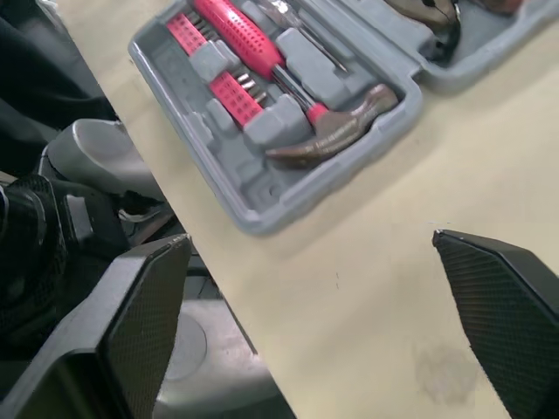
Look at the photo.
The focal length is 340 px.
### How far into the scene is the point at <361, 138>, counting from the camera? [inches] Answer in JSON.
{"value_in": 7.1}

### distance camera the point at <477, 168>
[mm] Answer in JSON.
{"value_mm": 172}

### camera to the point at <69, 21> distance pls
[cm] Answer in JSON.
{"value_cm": 34.0}

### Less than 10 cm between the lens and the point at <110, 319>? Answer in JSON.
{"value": true}

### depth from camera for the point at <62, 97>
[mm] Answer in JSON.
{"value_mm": 914}

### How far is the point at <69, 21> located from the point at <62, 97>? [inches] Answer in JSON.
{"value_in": 27.4}

